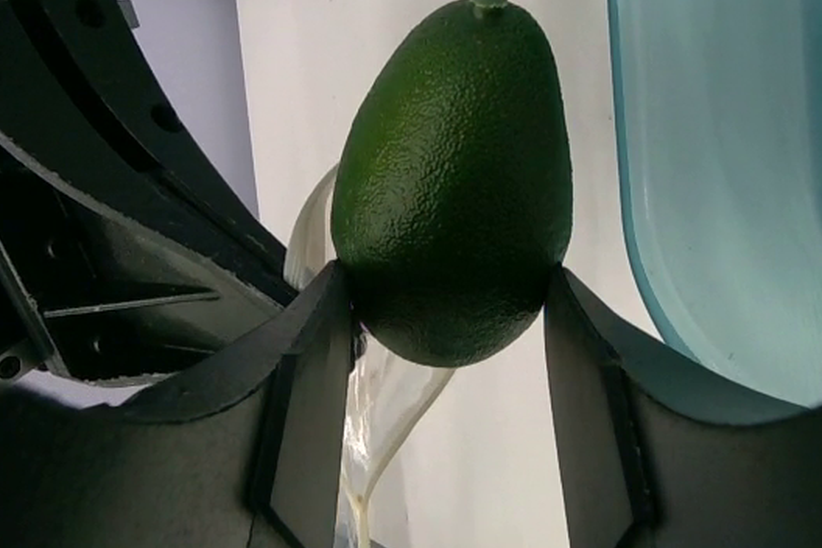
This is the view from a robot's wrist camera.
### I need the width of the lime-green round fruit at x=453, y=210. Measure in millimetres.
50

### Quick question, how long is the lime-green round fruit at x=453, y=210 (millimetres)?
79

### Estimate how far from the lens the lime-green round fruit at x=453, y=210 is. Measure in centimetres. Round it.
12

